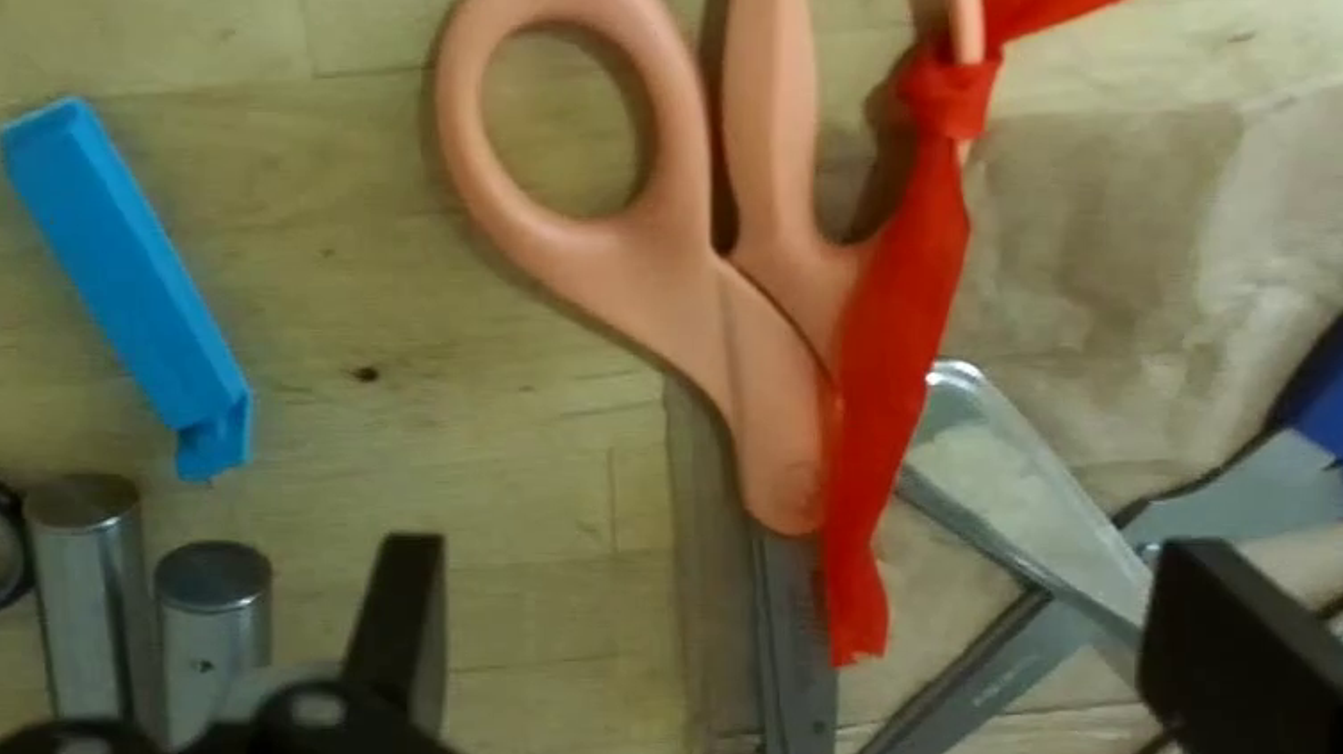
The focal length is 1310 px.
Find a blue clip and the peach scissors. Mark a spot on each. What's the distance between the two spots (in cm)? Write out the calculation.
Blue clip: pixel (125, 277), depth ≈ 20.3 cm
Peach scissors: pixel (762, 387), depth ≈ 22.3 cm
Offset in the image plane ≈ 10.3 cm
Depth offset = 22.3 - 20.3 = 2.0 cm
Total distance = sqrt(offset in the image plane^2 + depth offset^2) = sqrt(10.3^2 + 2.0^2) = 10.5 cm
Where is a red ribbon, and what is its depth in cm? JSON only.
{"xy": [901, 316], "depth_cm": 21.0}
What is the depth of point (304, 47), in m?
0.199
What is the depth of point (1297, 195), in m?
0.217
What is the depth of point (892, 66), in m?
0.206
